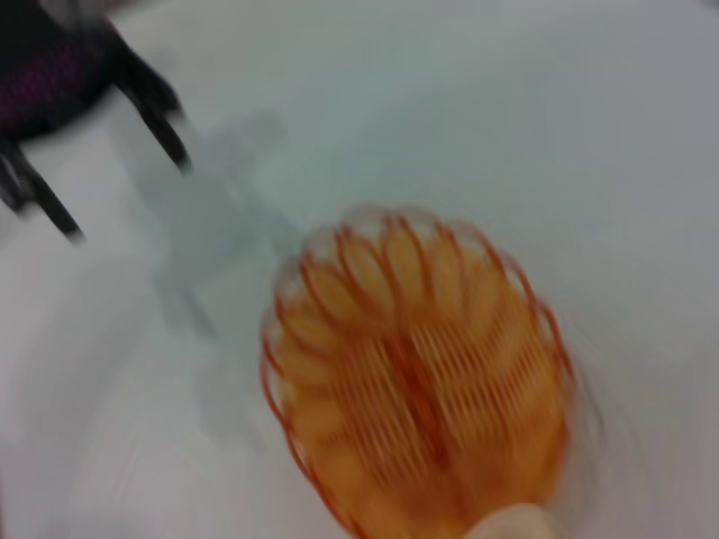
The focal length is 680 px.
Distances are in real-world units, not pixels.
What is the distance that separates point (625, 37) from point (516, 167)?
16.0 cm

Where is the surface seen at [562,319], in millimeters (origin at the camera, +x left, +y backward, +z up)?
(-111, -387, -27)

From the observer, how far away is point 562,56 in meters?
0.533

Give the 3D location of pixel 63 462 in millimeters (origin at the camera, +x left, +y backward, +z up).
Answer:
(171, -386, -107)

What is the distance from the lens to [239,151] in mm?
535

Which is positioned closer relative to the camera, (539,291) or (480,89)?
(539,291)

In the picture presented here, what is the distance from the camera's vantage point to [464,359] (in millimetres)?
357

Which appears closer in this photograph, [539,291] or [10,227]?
[539,291]

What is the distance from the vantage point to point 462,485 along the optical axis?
321mm

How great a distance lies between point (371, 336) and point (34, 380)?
8.66 inches

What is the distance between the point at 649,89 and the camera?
0.492 metres

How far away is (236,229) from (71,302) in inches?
4.76

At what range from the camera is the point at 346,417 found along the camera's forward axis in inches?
13.52

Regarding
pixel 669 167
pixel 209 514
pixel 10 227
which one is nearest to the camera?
pixel 209 514

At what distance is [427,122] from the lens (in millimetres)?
515

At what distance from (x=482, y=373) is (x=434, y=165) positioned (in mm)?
187

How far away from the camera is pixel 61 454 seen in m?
0.390

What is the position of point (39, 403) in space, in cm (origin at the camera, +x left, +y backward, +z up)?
(19.8, -41.6, -8.0)

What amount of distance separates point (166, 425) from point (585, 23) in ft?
1.445

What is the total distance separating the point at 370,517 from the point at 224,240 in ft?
0.779

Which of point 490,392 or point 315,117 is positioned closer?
point 490,392

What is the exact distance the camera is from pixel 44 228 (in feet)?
1.701

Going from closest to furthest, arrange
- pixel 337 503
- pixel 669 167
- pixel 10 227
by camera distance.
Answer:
pixel 337 503 → pixel 669 167 → pixel 10 227
